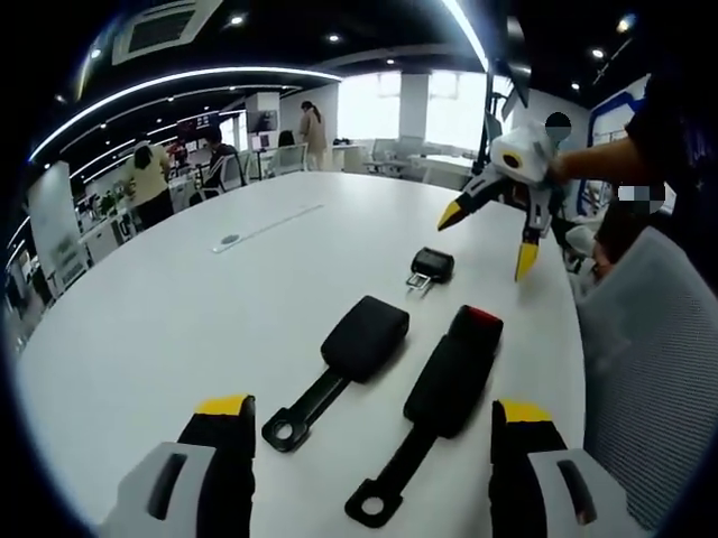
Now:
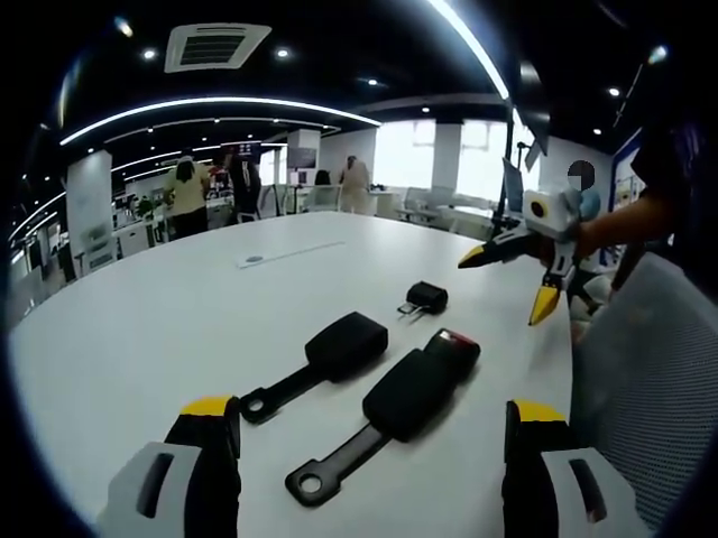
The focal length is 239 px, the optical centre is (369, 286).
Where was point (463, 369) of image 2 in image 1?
[493, 350]
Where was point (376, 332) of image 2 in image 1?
[396, 319]
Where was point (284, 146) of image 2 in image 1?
[242, 112]
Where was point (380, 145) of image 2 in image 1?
[343, 99]
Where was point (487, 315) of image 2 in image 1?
[494, 279]
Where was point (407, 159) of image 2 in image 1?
[372, 111]
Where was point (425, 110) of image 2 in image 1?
[390, 62]
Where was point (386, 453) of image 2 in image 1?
[435, 453]
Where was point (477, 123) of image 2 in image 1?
[445, 73]
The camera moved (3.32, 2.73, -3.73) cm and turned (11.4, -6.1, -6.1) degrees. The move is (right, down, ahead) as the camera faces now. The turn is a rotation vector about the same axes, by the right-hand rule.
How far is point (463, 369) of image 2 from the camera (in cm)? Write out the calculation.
In image 1: (493, 350)
Lens distortion: too large to triangulate
Estimated depth ≈ 19.7 cm
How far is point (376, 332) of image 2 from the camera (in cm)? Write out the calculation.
In image 1: (396, 319)
Lens distortion: small
Without the rotation = (396, 319) rotated by (-11.4, 6.1, 6.1) degrees = (418, 375)
Parallax in y = 375 − 332 = 43 px
Pixels from centre = 375 − 286 = 89 px
Depth = (focal length × move down − pixels from centre × move ahead) ÷ parallax = (239 × 2.73 − 89 × (-3.73)) ÷ 43 = (652.47 − (-331.97)) ÷ 43 = 984.44 ÷ 43 = 22.9 cm
